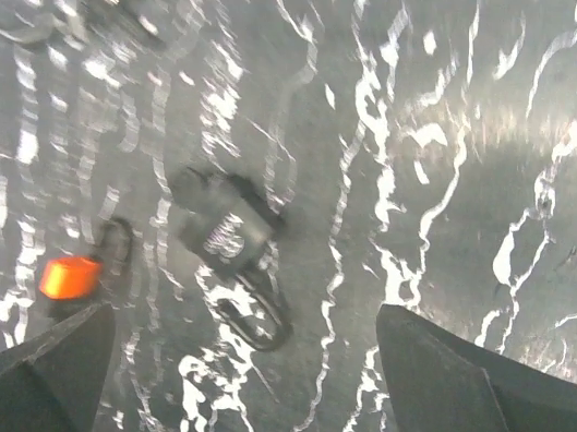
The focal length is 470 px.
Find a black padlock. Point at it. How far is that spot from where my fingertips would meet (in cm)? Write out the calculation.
Where the fingertips would meet: pixel (226, 309), depth ≈ 14.9 cm
Black padlock: pixel (232, 226), depth ≈ 29.4 cm
Forward = object depth - fingertip depth = 29.4 - 14.9 = 14.5 cm
Right of the fingertips ≈ -0.4 cm
Down from the fingertips ≈ -3.4 cm
Total distance = √(forward² + right² + down²) = √(14.5² + (-0.4)² + (-3.4)²) = 14.9 cm
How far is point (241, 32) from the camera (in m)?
0.300
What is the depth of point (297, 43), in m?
0.284
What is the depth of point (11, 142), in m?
0.412
